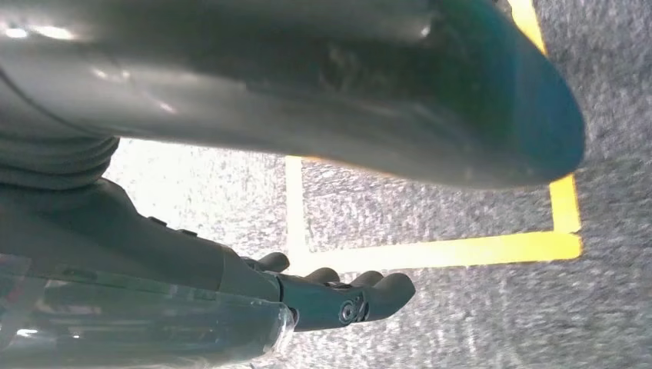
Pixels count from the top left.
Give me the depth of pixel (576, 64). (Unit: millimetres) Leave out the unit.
493

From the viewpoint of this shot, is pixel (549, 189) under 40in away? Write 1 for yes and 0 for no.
1

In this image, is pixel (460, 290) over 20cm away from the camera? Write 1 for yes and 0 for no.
1

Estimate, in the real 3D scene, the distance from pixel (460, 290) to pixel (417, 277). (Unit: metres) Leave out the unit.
0.071

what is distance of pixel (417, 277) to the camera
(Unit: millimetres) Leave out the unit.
568

